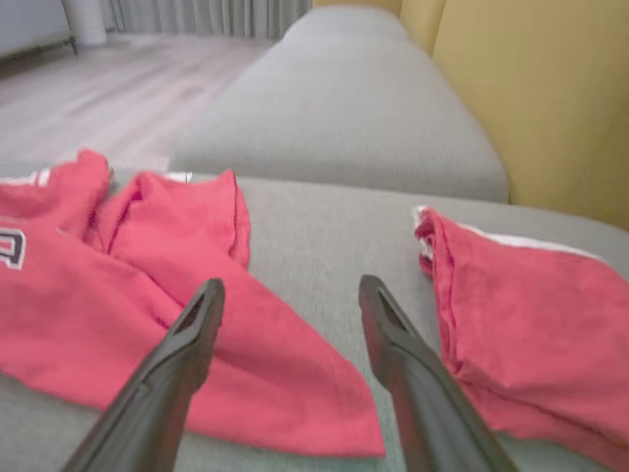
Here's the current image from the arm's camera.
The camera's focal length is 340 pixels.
[INFO] pixel x=87, y=382 z distance from camera (metres): 0.17
[INFO] pixel x=184, y=27 vs pixel x=344, y=458 nearer: pixel x=344, y=458
[INFO] shallower of pixel x=203, y=82 and pixel x=109, y=28: pixel x=203, y=82
[INFO] pixel x=55, y=18 compared to pixel x=586, y=102, nearer: pixel x=586, y=102
[INFO] Euclidean pixel x=87, y=382–pixel x=586, y=102 (metres): 0.60
[INFO] straight-line distance pixel x=109, y=28 to pixel x=184, y=27 (metres): 0.75
